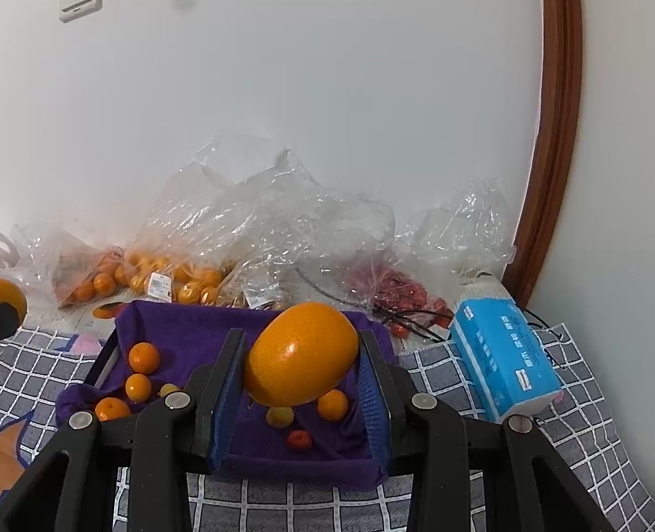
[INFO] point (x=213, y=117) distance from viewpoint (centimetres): 43.0
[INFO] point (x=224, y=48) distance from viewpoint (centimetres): 37.5
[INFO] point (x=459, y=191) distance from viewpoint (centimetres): 51.8
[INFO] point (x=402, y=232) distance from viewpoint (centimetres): 51.6
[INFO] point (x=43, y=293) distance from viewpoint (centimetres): 36.4
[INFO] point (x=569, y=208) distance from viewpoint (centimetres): 45.6
